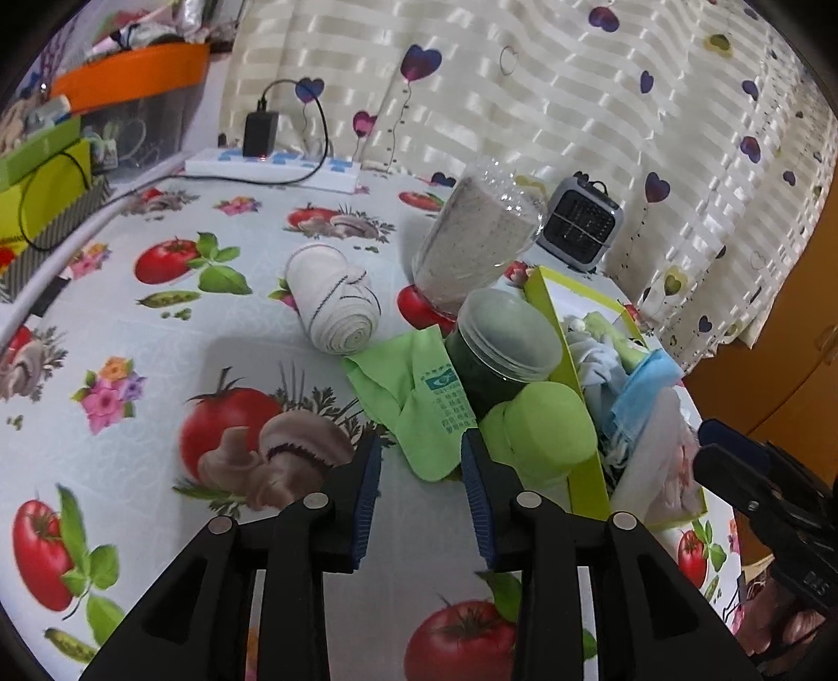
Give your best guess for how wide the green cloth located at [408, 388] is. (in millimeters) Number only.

51

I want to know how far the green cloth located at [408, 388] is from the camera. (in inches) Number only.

7.5

